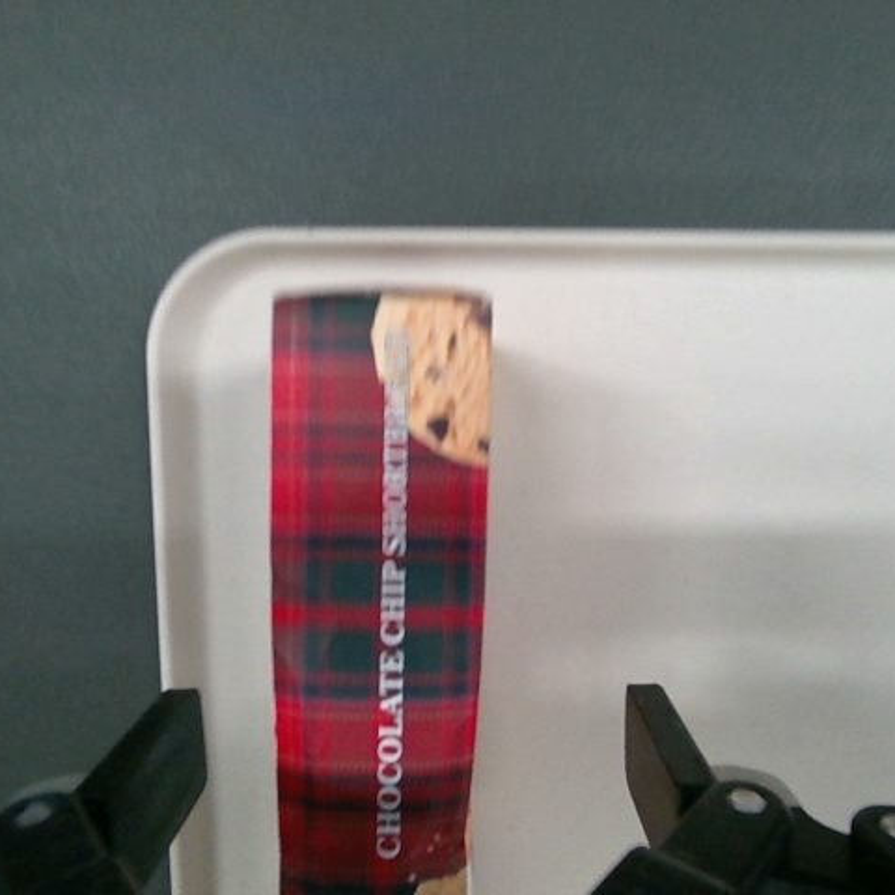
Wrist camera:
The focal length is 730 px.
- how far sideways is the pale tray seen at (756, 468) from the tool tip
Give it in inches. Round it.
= right by 4
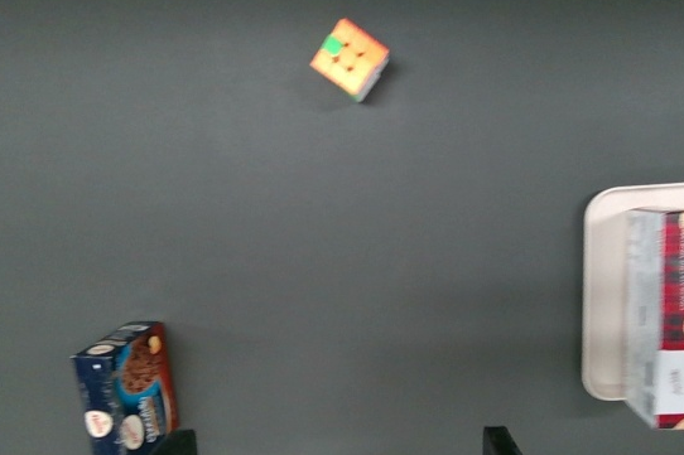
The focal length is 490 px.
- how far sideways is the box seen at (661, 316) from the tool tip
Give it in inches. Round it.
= right by 12
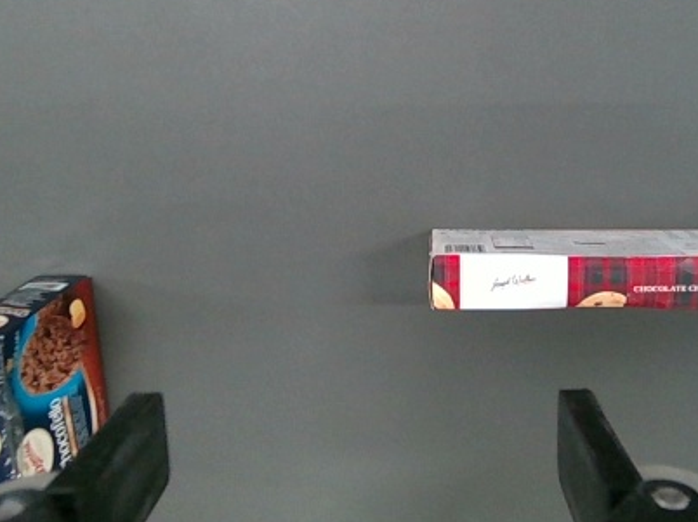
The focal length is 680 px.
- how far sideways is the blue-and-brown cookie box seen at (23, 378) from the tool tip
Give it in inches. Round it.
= left by 10
